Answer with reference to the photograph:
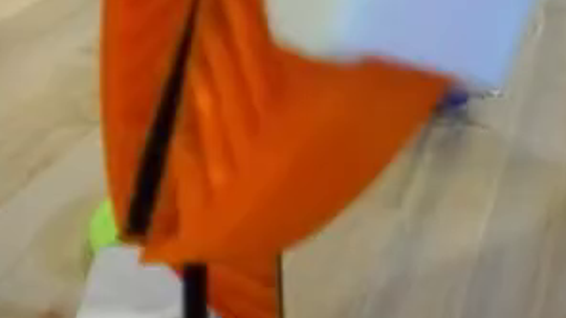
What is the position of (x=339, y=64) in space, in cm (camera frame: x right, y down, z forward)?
(0.8, -1.4, 10.0)

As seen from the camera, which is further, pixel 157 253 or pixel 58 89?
pixel 58 89

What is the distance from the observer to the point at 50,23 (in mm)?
646

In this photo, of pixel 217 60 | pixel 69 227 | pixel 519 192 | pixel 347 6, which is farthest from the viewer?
pixel 519 192

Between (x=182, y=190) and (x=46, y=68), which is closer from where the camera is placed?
(x=182, y=190)

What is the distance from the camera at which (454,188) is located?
0.477 metres

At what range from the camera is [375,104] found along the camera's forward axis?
0.107 meters

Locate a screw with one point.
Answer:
(188, 313)

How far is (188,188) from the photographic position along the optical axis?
0.130 m

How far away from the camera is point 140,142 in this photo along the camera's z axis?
0.150 metres

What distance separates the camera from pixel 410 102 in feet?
0.357

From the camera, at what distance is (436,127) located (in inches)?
21.27

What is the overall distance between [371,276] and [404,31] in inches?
12.65

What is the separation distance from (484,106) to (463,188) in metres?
0.121

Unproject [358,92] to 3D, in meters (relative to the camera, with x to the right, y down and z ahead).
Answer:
(0.011, -0.010, 0.104)

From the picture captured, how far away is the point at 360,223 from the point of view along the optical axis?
0.443m

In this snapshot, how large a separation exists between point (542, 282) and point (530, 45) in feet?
1.086

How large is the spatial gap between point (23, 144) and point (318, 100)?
427 millimetres
